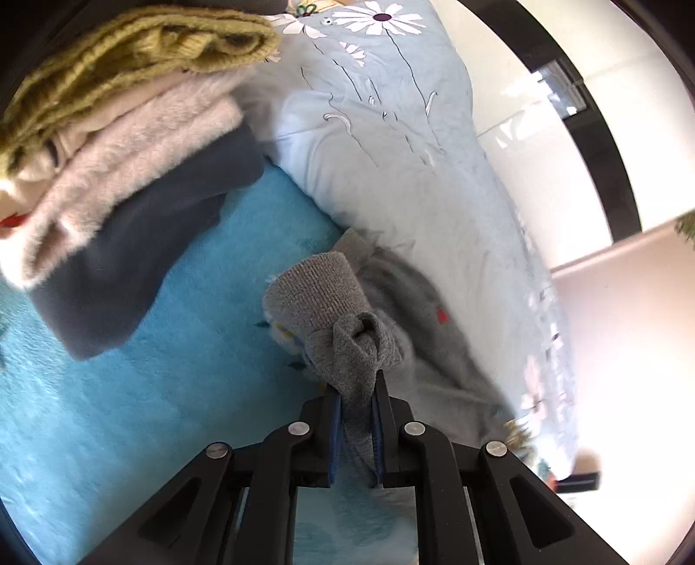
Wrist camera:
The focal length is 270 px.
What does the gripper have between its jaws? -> A grey piece of fabric clothing
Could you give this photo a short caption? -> Robot gripper tidying laundry on a bed
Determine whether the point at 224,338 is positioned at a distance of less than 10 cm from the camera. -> no
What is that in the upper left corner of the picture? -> It is a stack of folded clothes or fabrics, including mustard yellow, pale pink and dark grey ones.
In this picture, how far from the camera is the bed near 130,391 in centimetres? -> It's about 15.5 cm away.
